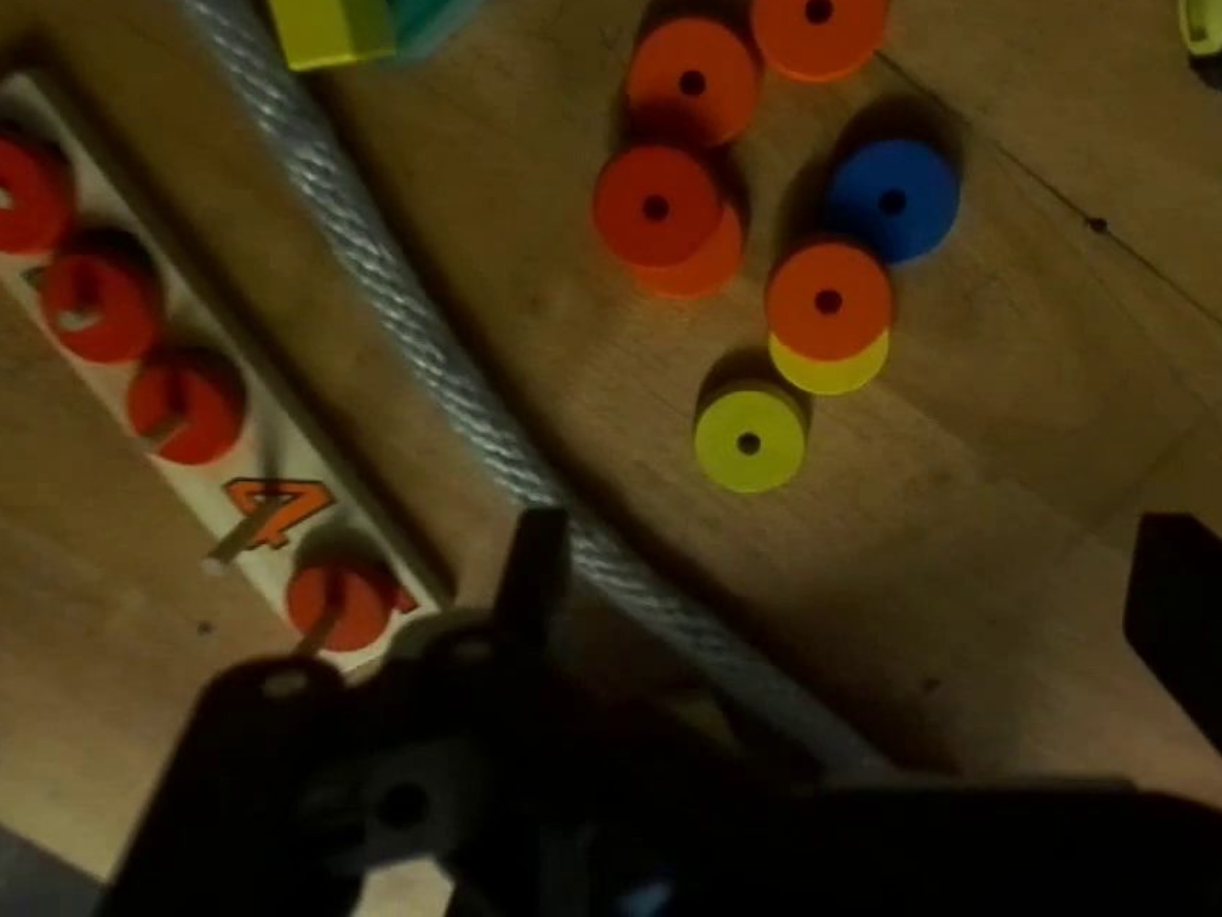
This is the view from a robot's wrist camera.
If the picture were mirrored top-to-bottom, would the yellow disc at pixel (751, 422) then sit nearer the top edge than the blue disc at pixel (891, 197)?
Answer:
yes
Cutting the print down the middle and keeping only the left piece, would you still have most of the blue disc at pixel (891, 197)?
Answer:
no
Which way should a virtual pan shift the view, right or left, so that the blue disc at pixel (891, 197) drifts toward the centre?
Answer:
right
